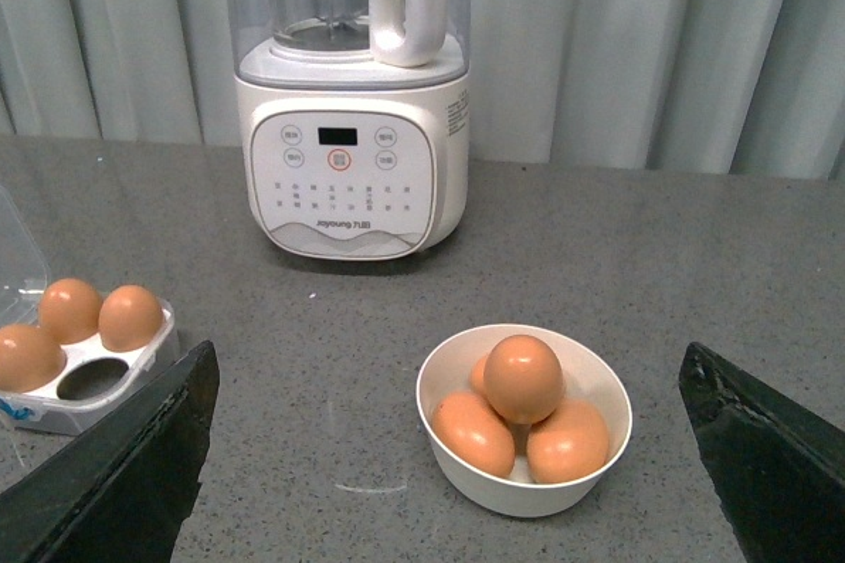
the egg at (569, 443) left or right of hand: right
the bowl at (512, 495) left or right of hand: right
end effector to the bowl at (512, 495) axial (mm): 106
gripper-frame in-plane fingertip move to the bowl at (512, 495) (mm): right: 53 and down: 193
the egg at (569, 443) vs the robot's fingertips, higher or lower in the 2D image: lower
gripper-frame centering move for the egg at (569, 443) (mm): right: 87 and down: 183
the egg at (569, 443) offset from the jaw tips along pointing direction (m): 0.130
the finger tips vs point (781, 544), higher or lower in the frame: higher
